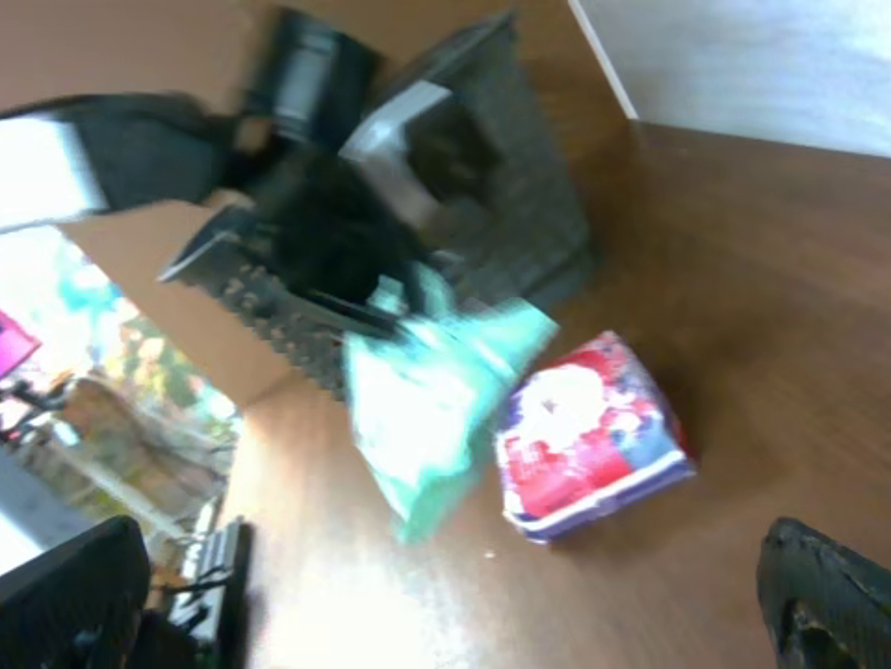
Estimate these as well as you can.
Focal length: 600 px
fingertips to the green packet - 13.3 centimetres.
